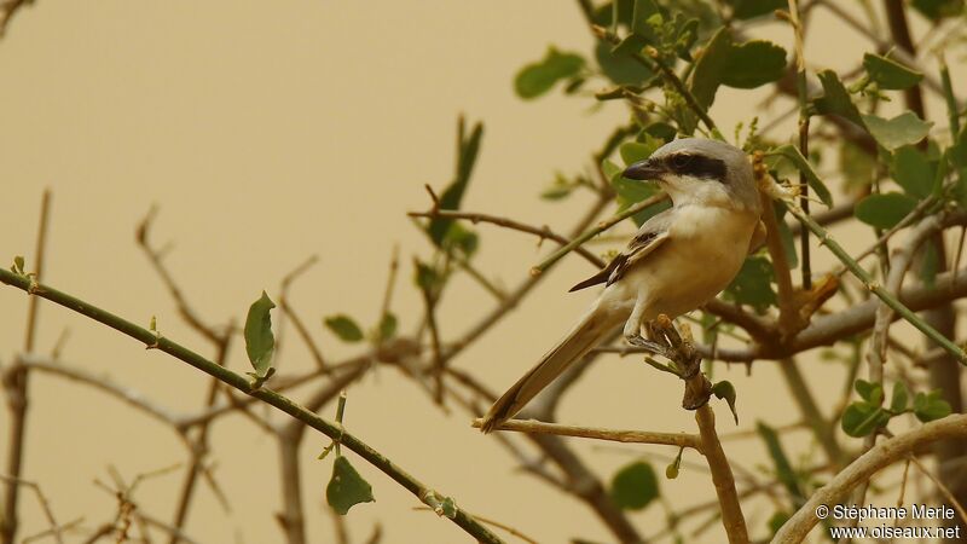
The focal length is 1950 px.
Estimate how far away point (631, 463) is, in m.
1.440
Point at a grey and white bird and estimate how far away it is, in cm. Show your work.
Position in the image: (662, 256)
Endpoints: (488, 430), (747, 157)
Size in pixels = sqrt((747 - 488)^2 + (430 - 157)^2) = 376 px
True size ≈ 20.2 cm
Depth = focal length * true size / size in pixels = 1950 * 20.2 / 376 = 104.8 cm
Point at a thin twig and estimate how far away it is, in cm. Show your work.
Position in the image: (601, 433)
Endpoints: (473, 423), (700, 443)
Size in pixels = sqrt((700 - 473)^2 + (443 - 423)^2) = 228 px
True size ≈ 11.0 cm
Depth = focal length * true size / size in pixels = 1950 * 11.0 / 228 = 94.1 cm
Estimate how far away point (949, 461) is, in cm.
140.2
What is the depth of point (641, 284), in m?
1.064
